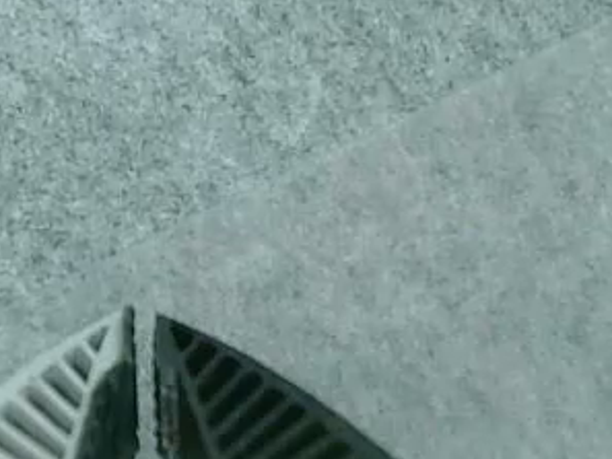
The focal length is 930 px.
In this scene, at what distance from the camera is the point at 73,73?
0.22m

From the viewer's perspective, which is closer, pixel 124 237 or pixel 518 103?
pixel 124 237

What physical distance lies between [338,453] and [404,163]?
6.52 inches

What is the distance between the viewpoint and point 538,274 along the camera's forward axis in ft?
0.89

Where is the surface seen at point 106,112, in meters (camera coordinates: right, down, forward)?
(-0.049, -0.029, 0.224)

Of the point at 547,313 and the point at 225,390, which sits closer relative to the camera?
the point at 225,390

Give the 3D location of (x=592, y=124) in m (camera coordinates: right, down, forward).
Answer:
(0.086, -0.032, 0.293)

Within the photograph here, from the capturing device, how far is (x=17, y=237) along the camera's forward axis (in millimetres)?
208

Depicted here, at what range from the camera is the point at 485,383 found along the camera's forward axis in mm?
253

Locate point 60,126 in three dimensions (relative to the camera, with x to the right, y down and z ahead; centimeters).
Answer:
(-5.9, -2.5, 21.8)

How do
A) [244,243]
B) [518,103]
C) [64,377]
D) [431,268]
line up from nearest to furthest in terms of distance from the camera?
1. [64,377]
2. [244,243]
3. [431,268]
4. [518,103]

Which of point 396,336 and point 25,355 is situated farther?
point 396,336

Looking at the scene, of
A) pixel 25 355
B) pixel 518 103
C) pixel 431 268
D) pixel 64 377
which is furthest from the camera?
pixel 518 103

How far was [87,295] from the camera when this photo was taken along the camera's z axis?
0.21 m

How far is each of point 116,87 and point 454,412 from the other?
12.0cm

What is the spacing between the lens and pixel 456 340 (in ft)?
0.83

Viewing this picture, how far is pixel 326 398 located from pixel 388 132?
0.08 meters

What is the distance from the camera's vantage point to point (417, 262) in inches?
9.97

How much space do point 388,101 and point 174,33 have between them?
0.06 m

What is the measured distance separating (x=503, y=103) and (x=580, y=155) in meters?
0.03

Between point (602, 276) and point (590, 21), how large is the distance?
8.4 cm

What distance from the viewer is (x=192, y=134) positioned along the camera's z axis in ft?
0.77

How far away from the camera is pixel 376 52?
0.27m
